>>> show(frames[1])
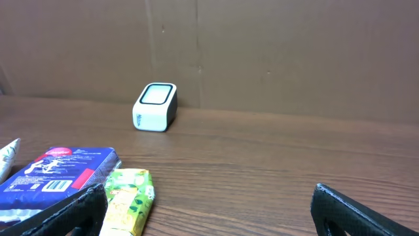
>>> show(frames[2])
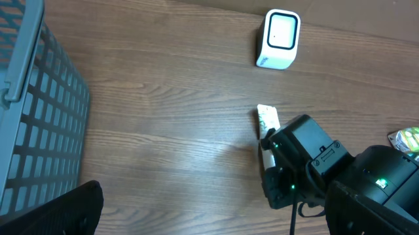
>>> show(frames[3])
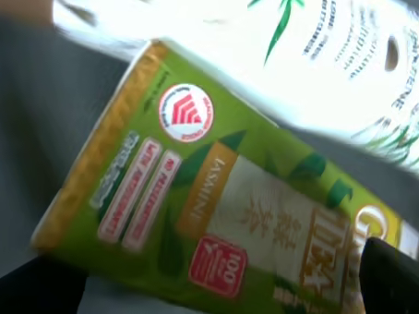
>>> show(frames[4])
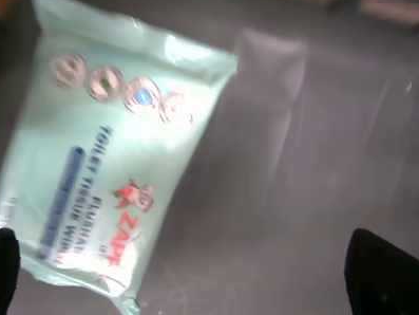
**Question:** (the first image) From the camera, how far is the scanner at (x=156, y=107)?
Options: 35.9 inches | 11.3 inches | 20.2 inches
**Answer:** 20.2 inches

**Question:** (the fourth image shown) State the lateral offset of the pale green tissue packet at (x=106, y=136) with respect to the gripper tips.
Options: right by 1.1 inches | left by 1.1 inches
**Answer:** left by 1.1 inches

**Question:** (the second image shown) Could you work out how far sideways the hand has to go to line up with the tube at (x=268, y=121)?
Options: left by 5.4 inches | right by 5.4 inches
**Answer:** right by 5.4 inches

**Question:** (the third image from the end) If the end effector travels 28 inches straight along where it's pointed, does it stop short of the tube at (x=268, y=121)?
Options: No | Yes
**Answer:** No

